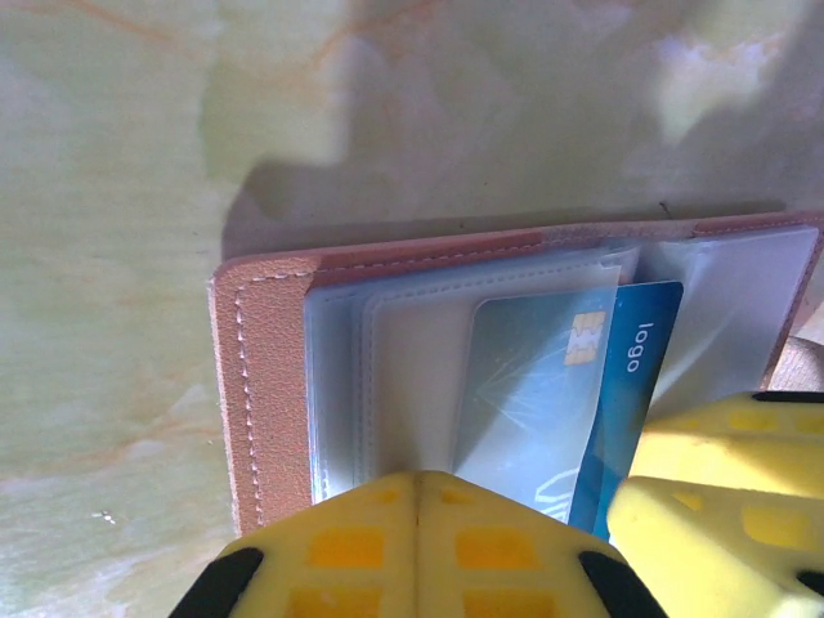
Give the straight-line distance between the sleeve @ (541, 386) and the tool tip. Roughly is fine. 3 centimeters
